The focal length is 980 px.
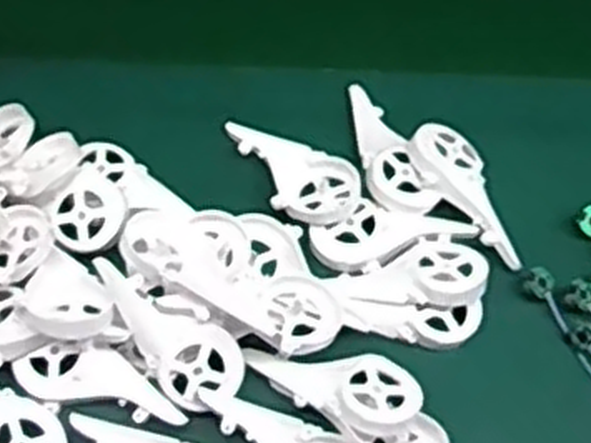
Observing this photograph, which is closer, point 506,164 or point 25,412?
point 25,412

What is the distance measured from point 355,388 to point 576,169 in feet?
0.67

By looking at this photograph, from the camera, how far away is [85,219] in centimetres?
53.1

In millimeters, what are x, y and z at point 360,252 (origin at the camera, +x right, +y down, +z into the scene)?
(35, 17, 549)

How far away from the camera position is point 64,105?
59.7 cm

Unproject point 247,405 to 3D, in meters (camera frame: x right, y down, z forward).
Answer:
(-0.025, 0.094, 0.500)

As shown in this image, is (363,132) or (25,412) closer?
(25,412)

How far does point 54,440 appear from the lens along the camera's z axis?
0.47 metres

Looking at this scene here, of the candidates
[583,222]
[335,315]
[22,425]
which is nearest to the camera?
[22,425]

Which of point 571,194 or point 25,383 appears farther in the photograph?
point 571,194

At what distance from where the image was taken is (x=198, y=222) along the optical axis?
1.758 ft

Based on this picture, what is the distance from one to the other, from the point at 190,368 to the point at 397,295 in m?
0.12

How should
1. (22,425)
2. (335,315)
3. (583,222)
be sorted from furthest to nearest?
(583,222), (335,315), (22,425)

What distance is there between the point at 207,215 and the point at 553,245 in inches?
7.76

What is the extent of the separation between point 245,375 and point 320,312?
0.05m

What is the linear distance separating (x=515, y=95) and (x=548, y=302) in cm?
14.1

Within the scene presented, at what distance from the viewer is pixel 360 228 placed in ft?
1.82

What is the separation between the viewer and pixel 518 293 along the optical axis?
55.6 cm

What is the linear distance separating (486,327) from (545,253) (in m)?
0.06

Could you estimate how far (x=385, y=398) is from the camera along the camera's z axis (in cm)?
49.6

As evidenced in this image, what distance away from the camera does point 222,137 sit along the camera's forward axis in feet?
1.93

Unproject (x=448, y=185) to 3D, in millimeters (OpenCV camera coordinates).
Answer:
(86, -20, 567)

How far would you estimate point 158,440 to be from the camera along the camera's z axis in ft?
1.59
